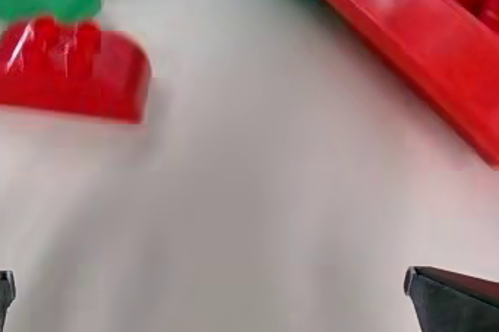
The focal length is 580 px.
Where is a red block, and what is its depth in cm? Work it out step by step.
Location: (63, 68)
Endpoints: (56, 111), (68, 24)
Span in the image = sqrt((68 - 56)^2 + (111 - 24)^2) = 88 px
Real span: about 3.3 cm
Depth = focal length * real span / span in the image = 580 * 3.3 / 88 = 21.8 cm
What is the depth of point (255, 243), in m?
0.188
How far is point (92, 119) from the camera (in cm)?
21.9
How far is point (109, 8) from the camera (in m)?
0.263
